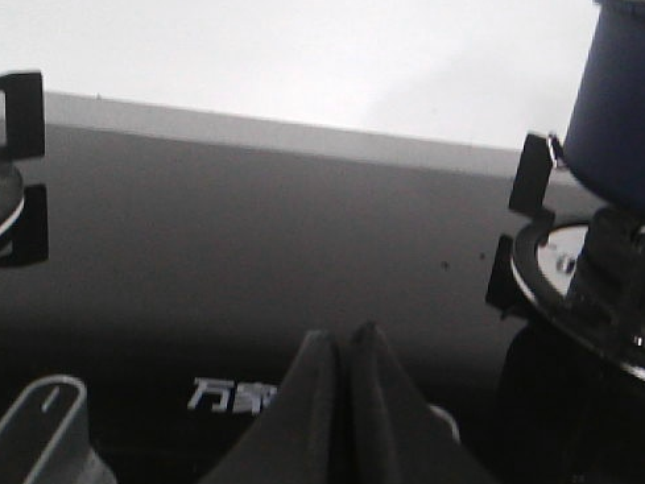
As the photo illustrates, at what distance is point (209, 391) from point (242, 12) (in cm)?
36.6

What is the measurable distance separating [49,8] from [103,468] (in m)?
0.436

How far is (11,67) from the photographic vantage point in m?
0.533

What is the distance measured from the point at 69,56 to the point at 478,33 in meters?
0.337

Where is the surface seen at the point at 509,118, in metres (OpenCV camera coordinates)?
(0.166, -0.110, 0.565)

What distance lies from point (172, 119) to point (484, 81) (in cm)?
26.6

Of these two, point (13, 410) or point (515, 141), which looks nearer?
point (13, 410)

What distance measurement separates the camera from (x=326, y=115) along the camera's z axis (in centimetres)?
55.8

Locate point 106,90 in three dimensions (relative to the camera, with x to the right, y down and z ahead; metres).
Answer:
(-0.180, -0.127, 0.543)

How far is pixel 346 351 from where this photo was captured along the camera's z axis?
0.269 metres

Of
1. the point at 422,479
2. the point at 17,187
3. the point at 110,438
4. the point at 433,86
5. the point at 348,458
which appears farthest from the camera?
the point at 433,86

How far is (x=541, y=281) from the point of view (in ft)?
1.062

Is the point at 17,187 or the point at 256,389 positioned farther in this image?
the point at 17,187

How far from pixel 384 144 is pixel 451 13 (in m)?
0.122

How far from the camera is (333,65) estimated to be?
21.24 inches

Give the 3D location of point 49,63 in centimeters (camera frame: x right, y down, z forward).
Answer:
(-22.2, -14.5, 53.3)

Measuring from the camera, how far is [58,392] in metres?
0.161

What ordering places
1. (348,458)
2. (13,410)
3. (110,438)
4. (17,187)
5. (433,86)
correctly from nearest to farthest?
(348,458) → (13,410) → (110,438) → (17,187) → (433,86)

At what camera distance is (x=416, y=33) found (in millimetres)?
531

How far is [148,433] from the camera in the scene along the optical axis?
22.1 cm

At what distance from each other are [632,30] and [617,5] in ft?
0.047

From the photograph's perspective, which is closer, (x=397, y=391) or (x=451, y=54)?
(x=397, y=391)

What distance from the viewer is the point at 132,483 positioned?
202mm
